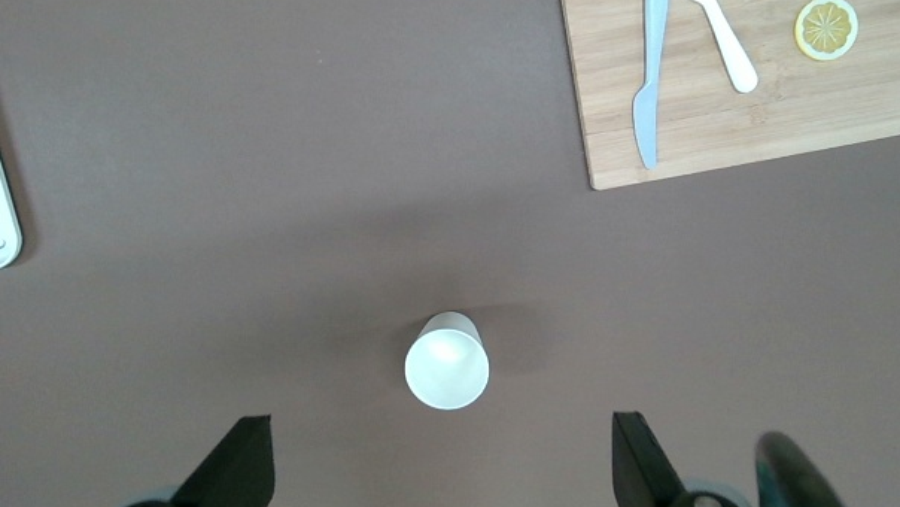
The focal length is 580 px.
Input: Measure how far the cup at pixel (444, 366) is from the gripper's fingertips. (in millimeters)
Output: Close to 384 mm.
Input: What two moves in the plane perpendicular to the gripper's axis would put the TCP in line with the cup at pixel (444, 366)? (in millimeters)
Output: Shift 19 mm left and 126 mm down.
